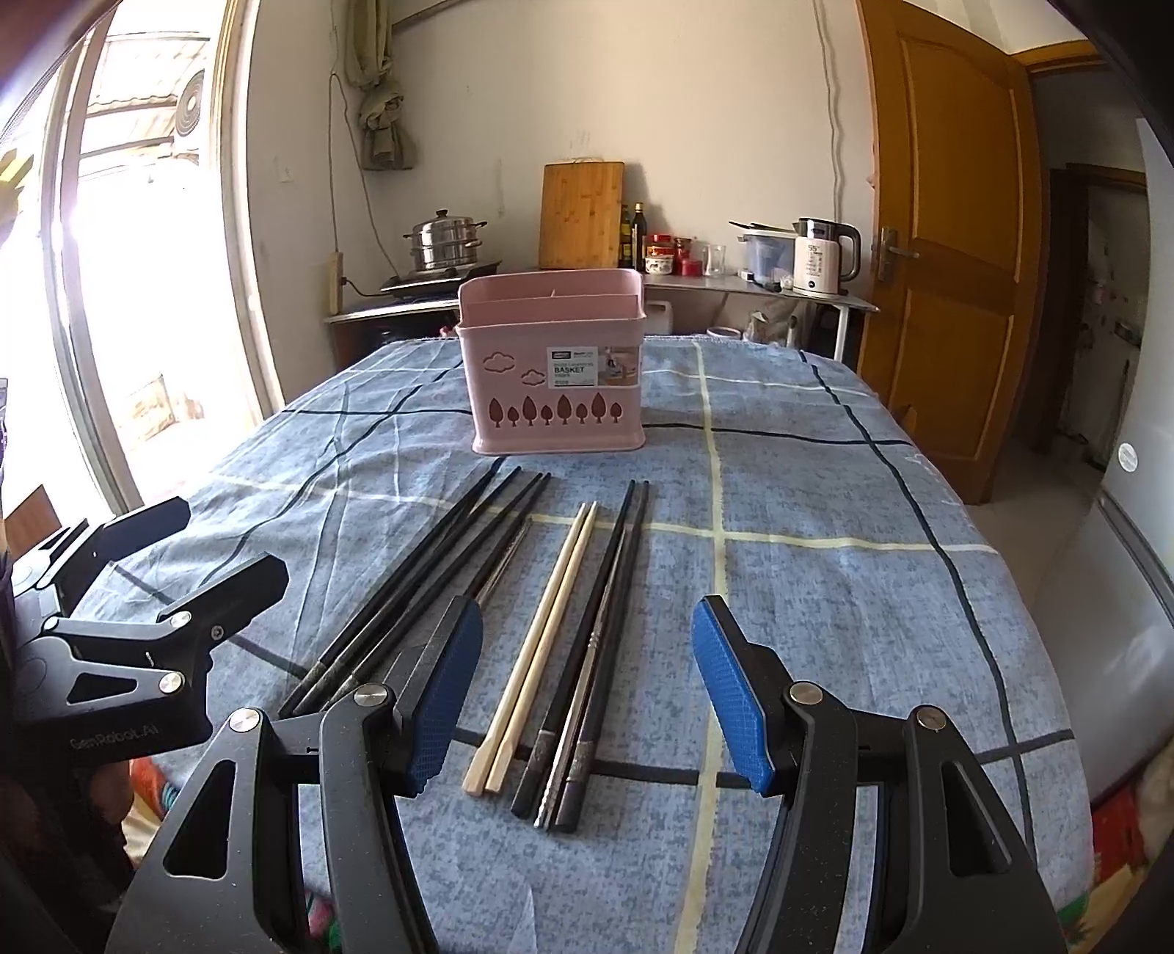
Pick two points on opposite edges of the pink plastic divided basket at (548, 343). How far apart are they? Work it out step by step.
Real span ≈ 13.6 cm
Edge pixels: (464, 365), (639, 358)
Span in pixels = √((639 - 464)² + (365 - 358)²) = 175 px
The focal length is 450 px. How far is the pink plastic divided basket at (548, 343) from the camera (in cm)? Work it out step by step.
Distance from the camera = focal length × real span / span in pixels = 450 × 13.6 / 175 = 35.0 cm
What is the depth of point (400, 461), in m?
0.359
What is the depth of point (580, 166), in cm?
135.0
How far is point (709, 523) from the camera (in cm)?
27.9
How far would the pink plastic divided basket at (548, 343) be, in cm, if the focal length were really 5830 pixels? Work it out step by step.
Distance from the camera = focal length × real span / span in pixels = 5830 × 13.6 / 175 = 453.1 cm
